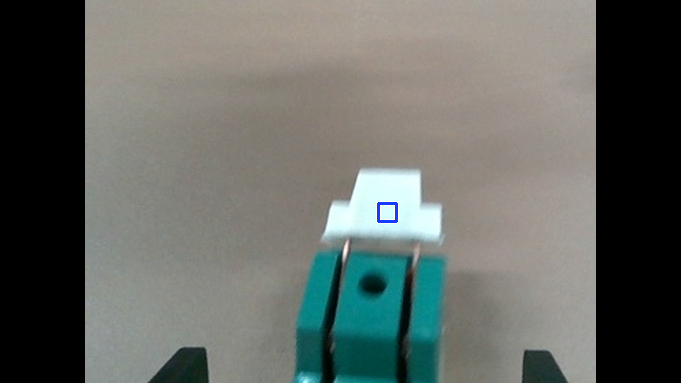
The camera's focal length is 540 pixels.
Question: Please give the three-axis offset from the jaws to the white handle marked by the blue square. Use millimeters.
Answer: 6 millimetres right, 49 millimetres up and 23 millimetres forward, gripper frame.

